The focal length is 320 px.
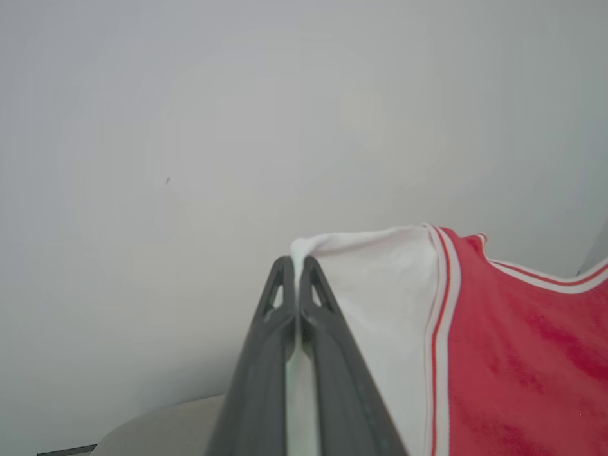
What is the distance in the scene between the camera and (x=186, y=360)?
59.6 cm

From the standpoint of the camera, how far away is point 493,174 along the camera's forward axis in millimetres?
491

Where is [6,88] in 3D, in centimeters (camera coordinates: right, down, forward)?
(-33.0, -15.5, 32.2)

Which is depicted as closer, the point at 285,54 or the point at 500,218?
the point at 285,54

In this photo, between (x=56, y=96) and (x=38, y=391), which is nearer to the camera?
(x=56, y=96)

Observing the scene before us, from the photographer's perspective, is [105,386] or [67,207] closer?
[67,207]

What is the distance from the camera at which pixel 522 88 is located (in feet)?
1.401

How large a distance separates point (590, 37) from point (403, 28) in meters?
0.302

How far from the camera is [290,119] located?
0.394 m

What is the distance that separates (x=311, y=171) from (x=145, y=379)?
19.80 inches

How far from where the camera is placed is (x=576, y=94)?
0.445 meters

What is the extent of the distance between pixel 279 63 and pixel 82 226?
1.121ft

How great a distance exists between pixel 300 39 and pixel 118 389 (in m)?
0.657

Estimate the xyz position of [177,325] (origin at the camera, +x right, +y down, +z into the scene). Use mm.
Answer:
(-222, 171, 549)

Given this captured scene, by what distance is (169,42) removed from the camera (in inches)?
12.93

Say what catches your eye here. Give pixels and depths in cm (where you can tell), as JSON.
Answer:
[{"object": "white sleeve", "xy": [375, 298]}, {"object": "white wall", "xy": [144, 123], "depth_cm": 36.6}]

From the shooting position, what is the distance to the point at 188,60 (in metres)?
0.341

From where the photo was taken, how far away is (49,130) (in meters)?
0.353
